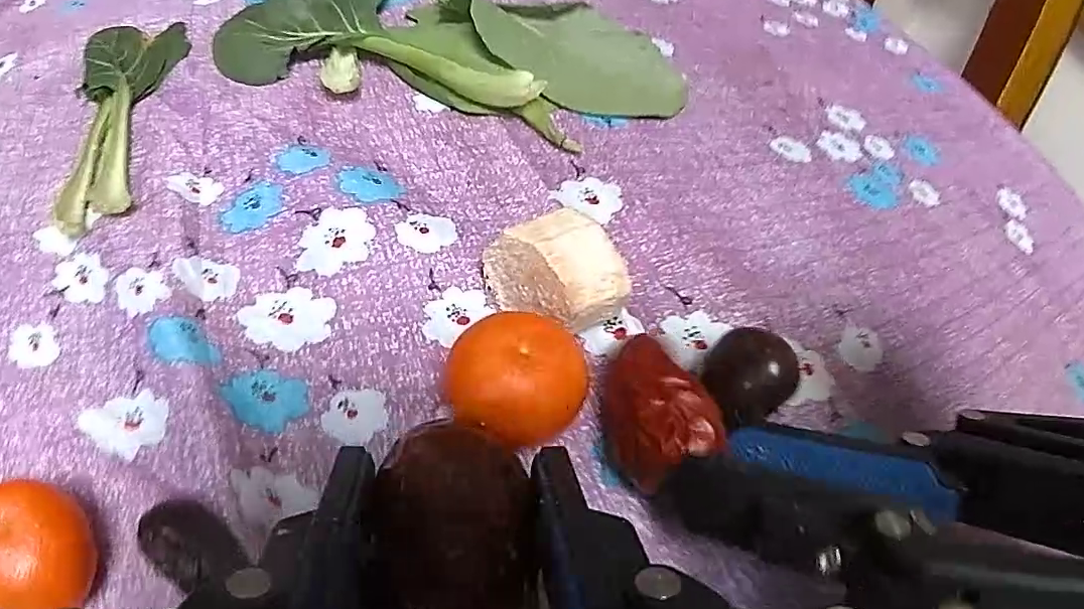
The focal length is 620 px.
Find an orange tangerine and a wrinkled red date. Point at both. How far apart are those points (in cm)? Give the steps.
Orange tangerine: at (517, 375), depth: about 13.5 cm
Wrinkled red date: at (658, 421), depth: about 13.1 cm
Difference across the image: about 3.3 cm
Depth difference = 13.5 - 13.1 = 0.4 cm
Straight-line distance = sqrt(difference across the image^2 + depth difference^2) = sqrt(3.3^2 + 0.4^2) = 3.3 cm
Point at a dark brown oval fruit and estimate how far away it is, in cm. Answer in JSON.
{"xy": [456, 562], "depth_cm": 10.0}
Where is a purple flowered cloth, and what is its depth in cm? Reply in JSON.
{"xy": [275, 391], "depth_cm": 15.5}
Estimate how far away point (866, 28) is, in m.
0.351
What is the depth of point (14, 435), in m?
0.140
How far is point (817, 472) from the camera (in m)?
0.110
